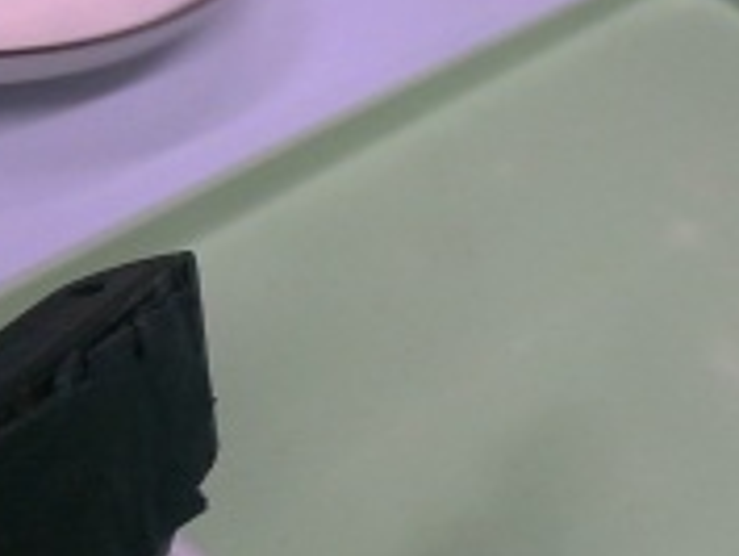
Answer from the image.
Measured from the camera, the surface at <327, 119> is 25.4 centimeters away.
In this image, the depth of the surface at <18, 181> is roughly 24.0 centimeters.
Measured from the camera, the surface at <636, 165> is 28.7 centimeters away.
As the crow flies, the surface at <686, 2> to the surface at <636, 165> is 11.4 centimeters.
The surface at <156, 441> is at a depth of 8.3 centimeters.
